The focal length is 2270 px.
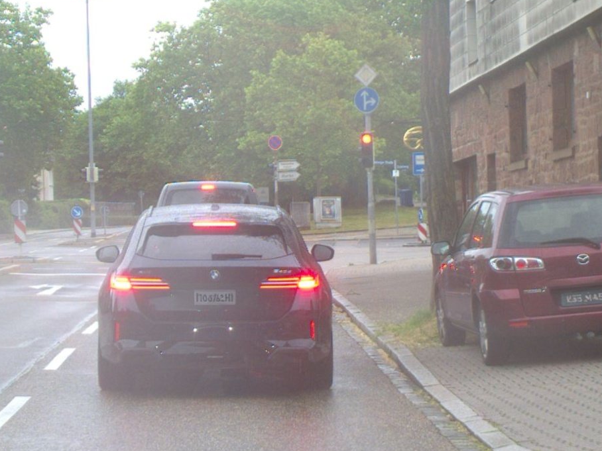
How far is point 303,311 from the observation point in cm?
1737

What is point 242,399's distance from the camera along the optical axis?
1740cm

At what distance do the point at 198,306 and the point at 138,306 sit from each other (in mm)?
490

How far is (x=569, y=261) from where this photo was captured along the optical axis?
754 inches

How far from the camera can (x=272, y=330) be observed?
17.3 m

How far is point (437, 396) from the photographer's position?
18.3 m

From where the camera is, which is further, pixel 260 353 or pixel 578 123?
pixel 578 123

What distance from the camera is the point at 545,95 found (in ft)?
122

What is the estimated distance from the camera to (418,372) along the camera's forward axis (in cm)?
2062

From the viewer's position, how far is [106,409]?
16.7m

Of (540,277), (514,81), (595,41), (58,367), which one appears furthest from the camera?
(514,81)

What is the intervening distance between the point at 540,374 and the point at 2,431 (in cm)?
567

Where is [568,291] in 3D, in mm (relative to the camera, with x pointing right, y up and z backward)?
(2241, -552, -19124)

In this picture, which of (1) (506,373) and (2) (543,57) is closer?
(1) (506,373)

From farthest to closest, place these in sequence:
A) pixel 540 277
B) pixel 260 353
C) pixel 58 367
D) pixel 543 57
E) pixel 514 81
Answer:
1. pixel 514 81
2. pixel 543 57
3. pixel 58 367
4. pixel 540 277
5. pixel 260 353

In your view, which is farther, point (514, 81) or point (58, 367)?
point (514, 81)

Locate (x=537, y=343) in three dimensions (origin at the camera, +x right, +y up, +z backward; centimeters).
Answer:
(201, -100, -1937)

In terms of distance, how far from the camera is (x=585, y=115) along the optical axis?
1314 inches

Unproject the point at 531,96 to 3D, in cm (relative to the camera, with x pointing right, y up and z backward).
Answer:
(376, 210, -3729)

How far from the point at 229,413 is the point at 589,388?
9.19 feet

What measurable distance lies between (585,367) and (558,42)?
14335 millimetres

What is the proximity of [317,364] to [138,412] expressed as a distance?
142 centimetres

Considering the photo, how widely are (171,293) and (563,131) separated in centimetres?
1769
